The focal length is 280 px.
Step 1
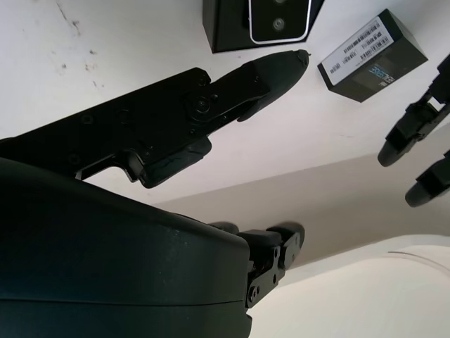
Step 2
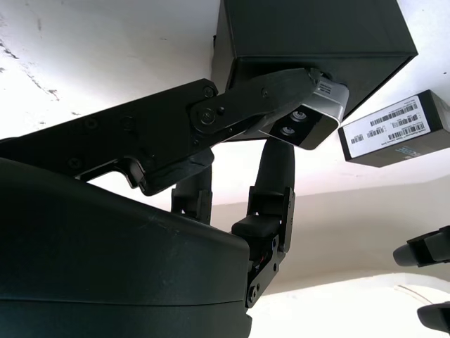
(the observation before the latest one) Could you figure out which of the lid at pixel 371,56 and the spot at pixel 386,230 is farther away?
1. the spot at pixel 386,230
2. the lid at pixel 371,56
1
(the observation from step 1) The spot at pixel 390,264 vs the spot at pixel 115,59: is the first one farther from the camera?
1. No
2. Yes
2
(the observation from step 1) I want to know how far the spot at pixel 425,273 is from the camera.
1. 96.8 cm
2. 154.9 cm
1
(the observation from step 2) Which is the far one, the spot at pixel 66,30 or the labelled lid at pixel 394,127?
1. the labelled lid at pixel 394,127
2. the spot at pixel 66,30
1
